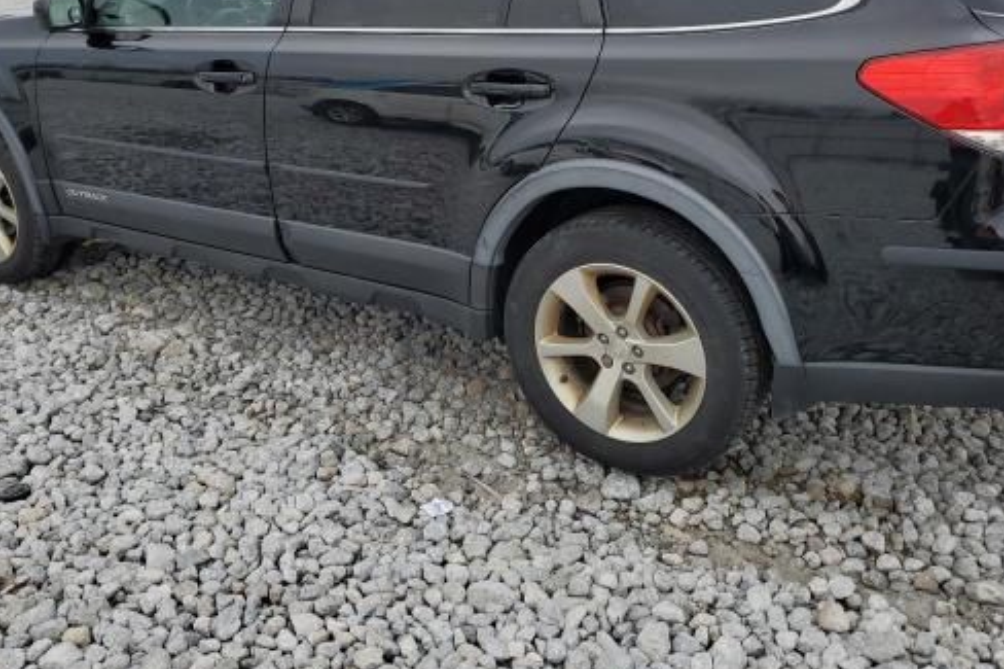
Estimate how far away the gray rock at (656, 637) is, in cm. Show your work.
Edge pixels: (653, 619), (653, 658)
Physical size ≈ 9.5 cm
Apparent size = 658 - 619 = 39 px
Focal length ≈ 1080 px
Depth = focal length × physical size / apparent size = 1080 × 9.5 / 39 = 263.1 cm
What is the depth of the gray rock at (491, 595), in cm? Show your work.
Edge pixels: (466, 594), (517, 598)
Physical size ≈ 13.0 cm
Apparent size = √((517 - 466)² + (598 - 594)²) = 51 px
Depth = focal length × physical size / apparent size = 1080 × 13.0 / 51 = 275.3 cm
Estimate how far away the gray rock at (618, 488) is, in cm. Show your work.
Edge pixels: (600, 487), (641, 487)
Physical size ≈ 11.9 cm
Apparent size = 641 - 600 = 41 px
Depth = focal length × physical size / apparent size = 1080 × 11.9 / 41 = 313.5 cm
